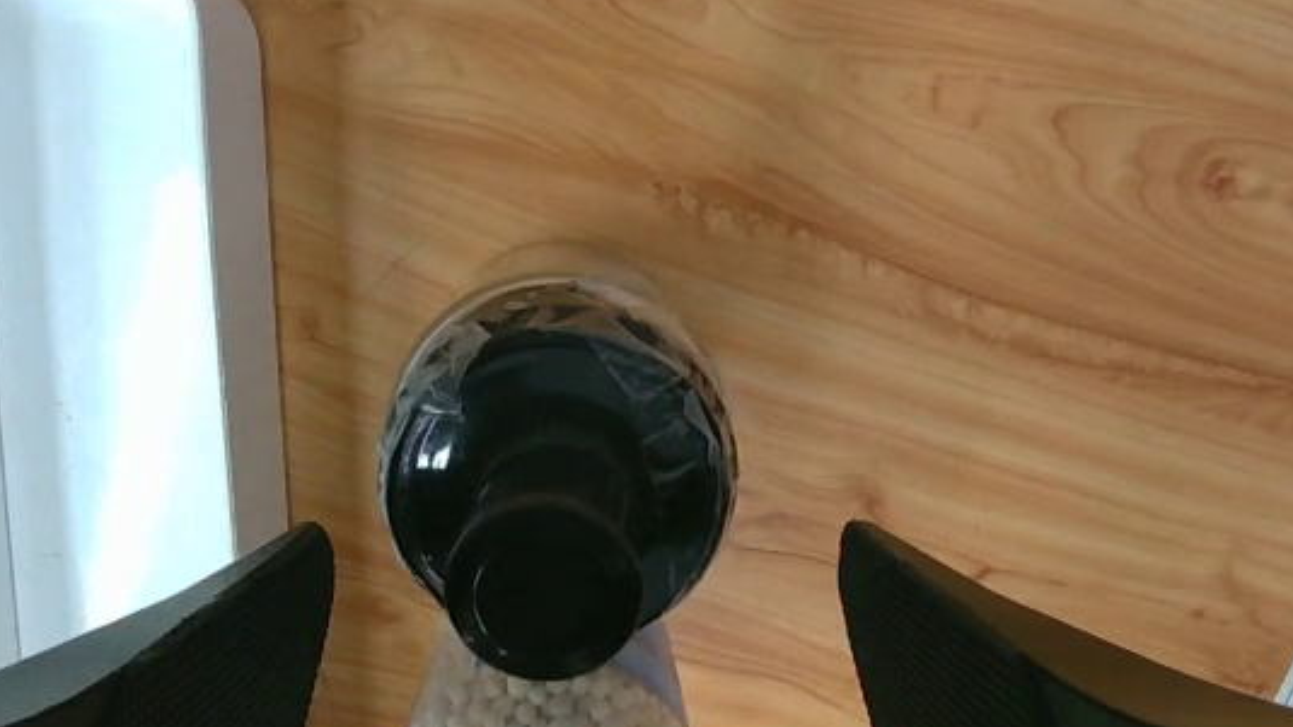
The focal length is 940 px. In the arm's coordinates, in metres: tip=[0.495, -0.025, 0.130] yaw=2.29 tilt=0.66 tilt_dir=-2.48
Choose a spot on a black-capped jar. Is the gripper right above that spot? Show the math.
Black-capped jar: at (559, 484)
Where the gripper would land: (587, 538)
Gap right in the image ≈ -0.005 m
Gap up in the image ≈ 0.017 m
Image right, in the arm's axes = (cos(yaw), sin(yaw)) = (cos(2.29), sin(2.29)) = (-0.659, 0.752)
Image up, in the arm's axes = (-sin(yaw), cos(yaw)) = (-0.752, -0.659)
Move = gap right × image right + gap up × image up = -0.005 × (-0.659, 0.752) + 0.017 × (-0.752, -0.659) = (-0.009, -0.015) m
Target = tip + move = (0.495, -0.025) + (-0.009, -0.015) = (0.486, -0.040) m
Length of the move = √((-0.009)² + (-0.015)²) = 0.017 m
Lined up (within 0.02 m)? 0.017 < 0.02, so yes
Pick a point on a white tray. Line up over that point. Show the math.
White tray: at (230, 199)
Where the gripper would land: (587, 538)
Gap right in the image ≈ -0.078 m
Gap up in the image ≈ 0.055 m
Image right, in the arm's axes = (cos(yaw), sin(yaw)) = (cos(2.29), sin(2.29)) = (-0.659, 0.752)
Image up, in the arm's axes = (-sin(yaw), cos(yaw)) = (-0.752, -0.659)
Move = gap right × image right + gap up × image up = -0.078 × (-0.659, 0.752) + 0.055 × (-0.752, -0.659) = (0.010, -0.095) m
Target = tip + move = (0.495, -0.025) + (0.010, -0.095) = (0.505, -0.120) m
Length of the move = √(0.010² + (-0.095)²) = 0.096 m
Lined up already (within 0.02 m)? 0.096 ≥ 0.02, so no
